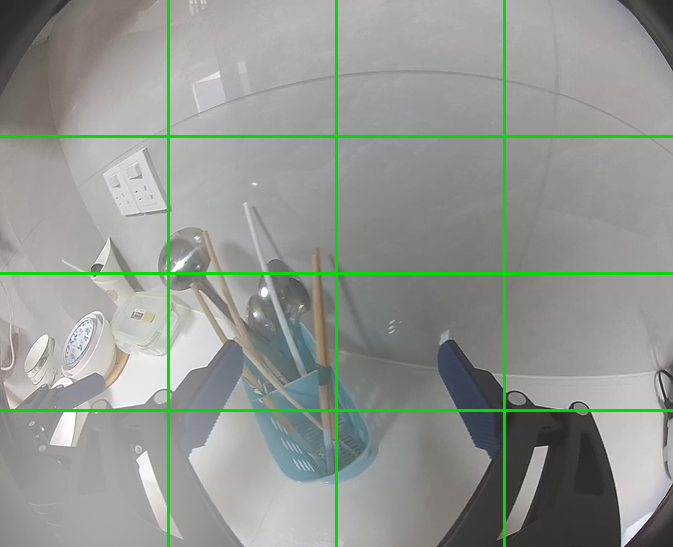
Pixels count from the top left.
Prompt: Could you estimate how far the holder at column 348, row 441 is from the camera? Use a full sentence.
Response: The estimated depth of the holder at column 348, row 441 from the camera is 25.3 cm.

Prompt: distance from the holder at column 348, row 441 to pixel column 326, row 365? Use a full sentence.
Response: Taking depth into account, the holder at column 348, row 441 and pixel column 326, row 365 are 12.3 cm apart.

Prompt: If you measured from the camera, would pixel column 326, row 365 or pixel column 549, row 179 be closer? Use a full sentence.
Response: Of pixel column 326, row 365 and pixel column 549, row 179, nearest the camera position is pixel column 549, row 179.

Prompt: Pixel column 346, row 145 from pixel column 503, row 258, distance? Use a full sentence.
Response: As the crow flies, pixel column 346, row 145 to pixel column 503, row 258 is 15.1 cm.

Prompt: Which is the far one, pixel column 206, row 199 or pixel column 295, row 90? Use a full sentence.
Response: Of pixel column 206, row 199 and pixel column 295, row 90, the more remote from the camera is pixel column 206, row 199.

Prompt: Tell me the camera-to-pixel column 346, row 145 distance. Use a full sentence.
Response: From the viewpoint of this photo, pixel column 346, row 145 is 16.5 cm away.

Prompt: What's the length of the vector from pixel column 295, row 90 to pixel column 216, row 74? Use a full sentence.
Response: distance from pixel column 295, row 90 to pixel column 216, row 74 is roughly 7.6 cm

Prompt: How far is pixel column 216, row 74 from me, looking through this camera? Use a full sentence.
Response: Pixel column 216, row 74 sits 14.2 cm from the camera.

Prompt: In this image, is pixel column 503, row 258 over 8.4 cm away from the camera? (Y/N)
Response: Y

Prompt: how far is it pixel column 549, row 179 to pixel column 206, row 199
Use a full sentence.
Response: Pixel column 549, row 179 and pixel column 206, row 199 sit about 30.9 cm from each other.

